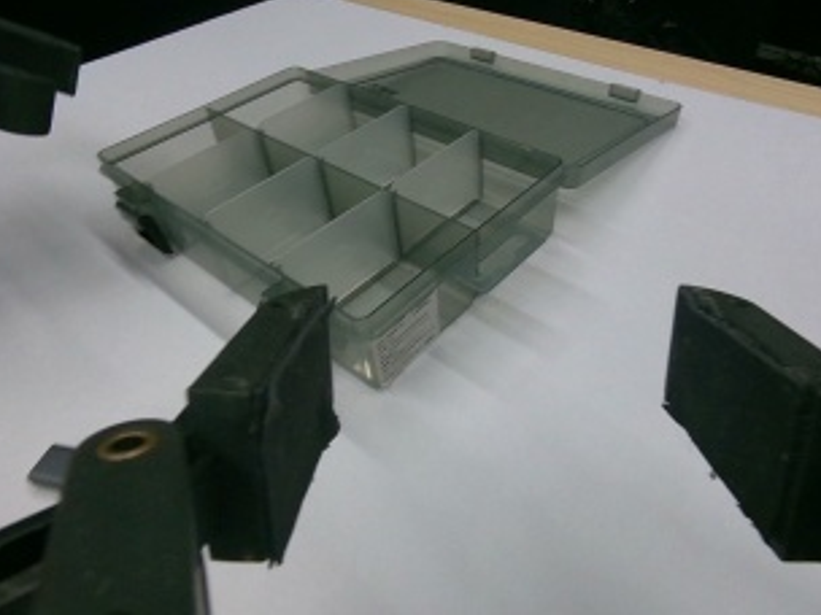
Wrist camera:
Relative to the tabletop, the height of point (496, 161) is 26 millimeters.
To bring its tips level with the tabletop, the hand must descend 100 millimeters.
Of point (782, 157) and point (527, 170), point (782, 157) is lower.
